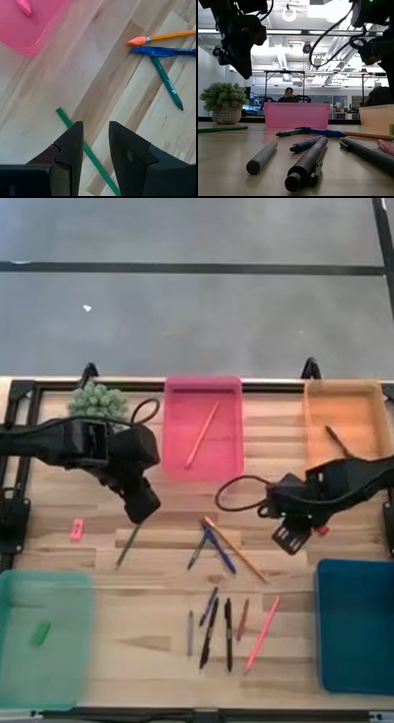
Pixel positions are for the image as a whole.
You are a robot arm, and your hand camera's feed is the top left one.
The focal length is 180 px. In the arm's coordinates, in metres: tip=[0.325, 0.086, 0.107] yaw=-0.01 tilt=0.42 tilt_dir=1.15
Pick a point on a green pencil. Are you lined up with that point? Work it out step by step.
Green pencil: at (89, 153)
Where the gripper would land: (74, 117)
Error right in the picture: about 0.017 m
Error up in the picture: about -0.048 m
Picture right, in the arm's axes = (cos(yaw), sin(yaw)) = (cos(-0.01), sin(-0.01)) = (1.000, -0.010)
Picture up, in the arm's axes = (-sin(yaw), cos(yaw)) = (0.010, 1.000)
Move = error right * picture right + error up * picture up = 0.017 * (1.000, -0.010) + (-0.048) * (0.010, 1.000) = (0.017, -0.048) m
New position = tip + move = (0.325, 0.086) + (0.017, -0.048) = (0.342, 0.038) m
Distance to move = sqrt(0.017^2 + (-0.048)^2) = 0.051 m
Lined up (within 0.02 m)? 0.051 >= 0.02, so no
